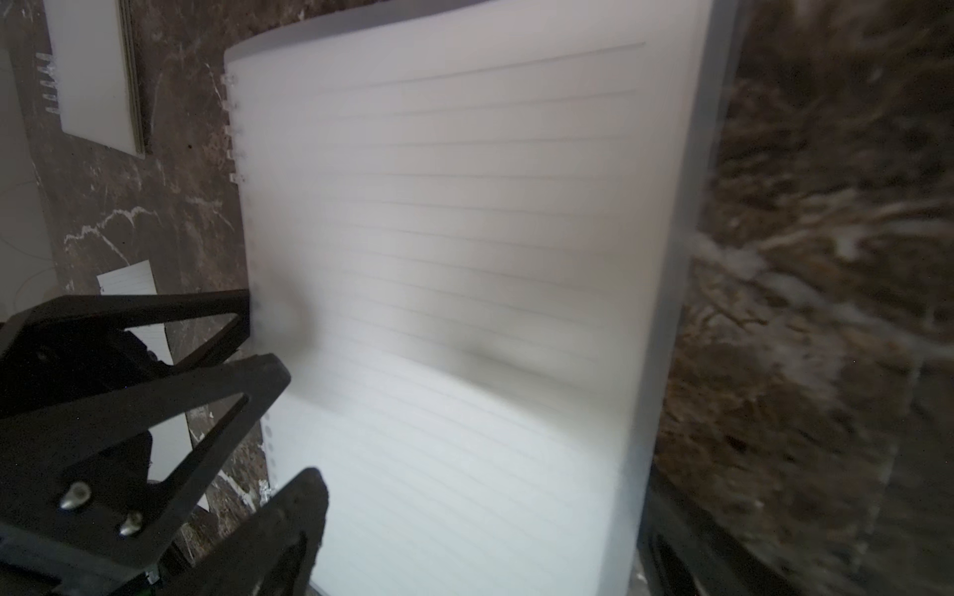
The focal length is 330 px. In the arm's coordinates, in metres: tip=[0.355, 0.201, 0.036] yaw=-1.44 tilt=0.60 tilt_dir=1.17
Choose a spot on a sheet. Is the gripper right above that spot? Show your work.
Sheet: pixel (464, 231)
Where the gripper would land: (511, 442)
Gap right in the picture ≈ -0.017 m
Gap up in the picture ≈ 0.067 m
Picture right, in the arm's axes = (cos(yaw), sin(yaw)) = (cos(-1.44), sin(-1.44)) = (0.130, -0.991)
Picture up, in the arm's axes = (-sin(yaw), cos(yaw)) = (0.991, 0.130)
Move = gap right × picture right + gap up × picture up = -0.017 × (0.130, -0.991) + 0.067 × (0.991, 0.130) = (0.064, 0.026) m
Goal = tip + move = (0.355, 0.201) + (0.064, 0.026) = (0.419, 0.227) m
Distance to move = √(0.064² + 0.026²) = 0.069 m
Lined up (within 0.02 m)? 0.069 ≥ 0.02, so no
